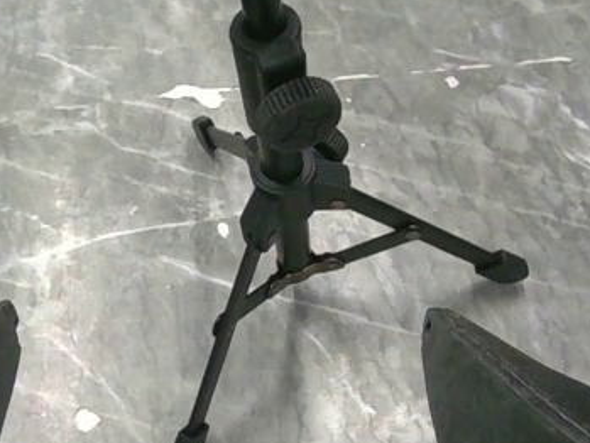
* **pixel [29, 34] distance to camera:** 0.417 m
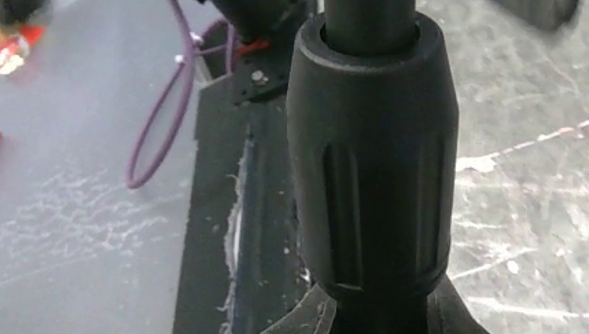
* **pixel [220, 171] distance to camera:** 0.531 m
